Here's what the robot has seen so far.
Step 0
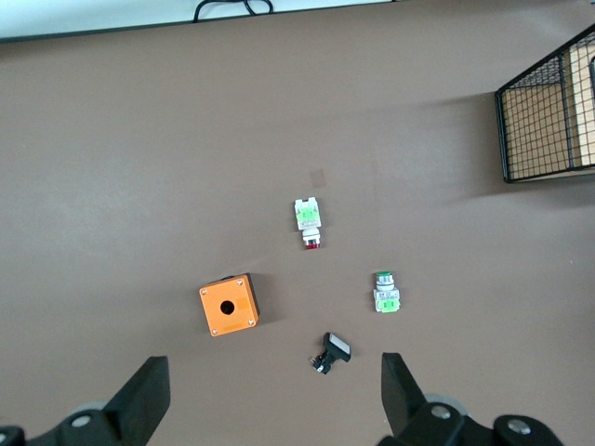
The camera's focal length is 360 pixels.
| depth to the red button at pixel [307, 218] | 59 centimeters. |
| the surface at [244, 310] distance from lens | 56 centimeters. |
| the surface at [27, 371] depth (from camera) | 62 centimeters. |
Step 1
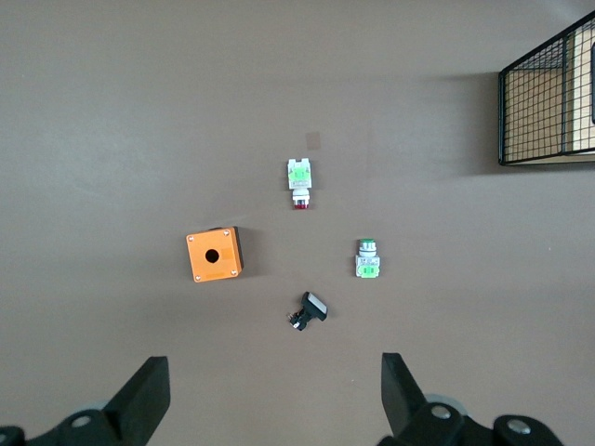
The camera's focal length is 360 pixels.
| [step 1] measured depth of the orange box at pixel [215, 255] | 58 centimeters. |
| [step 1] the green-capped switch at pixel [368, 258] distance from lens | 61 centimeters. |
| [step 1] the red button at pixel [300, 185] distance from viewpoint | 60 centimeters. |
